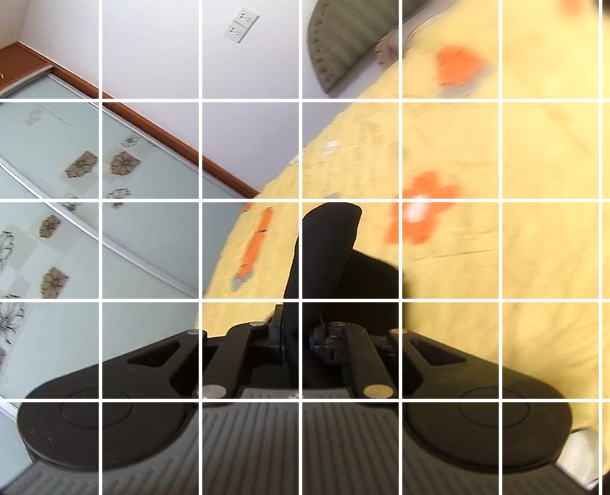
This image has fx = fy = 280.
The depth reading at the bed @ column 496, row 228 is nineteen centimetres.
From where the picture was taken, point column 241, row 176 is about one hundred sixty-two centimetres away.
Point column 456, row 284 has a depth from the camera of twenty centimetres.
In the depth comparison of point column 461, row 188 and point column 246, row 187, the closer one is point column 461, row 188.
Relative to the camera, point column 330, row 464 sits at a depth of four centimetres.
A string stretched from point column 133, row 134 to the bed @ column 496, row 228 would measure one hundred seventy-three centimetres.
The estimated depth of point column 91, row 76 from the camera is one hundred thirteen centimetres.
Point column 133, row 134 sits one hundred thirty-three centimetres from the camera.
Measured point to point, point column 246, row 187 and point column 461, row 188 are one hundred fifty-one centimetres apart.
